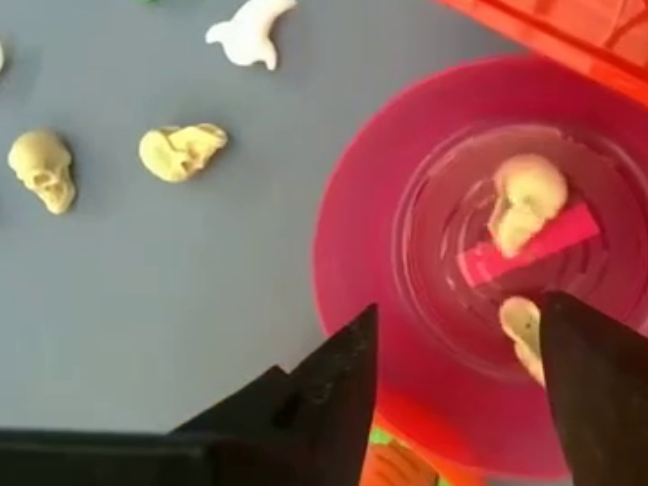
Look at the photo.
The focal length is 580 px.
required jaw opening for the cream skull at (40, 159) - 2 cm.
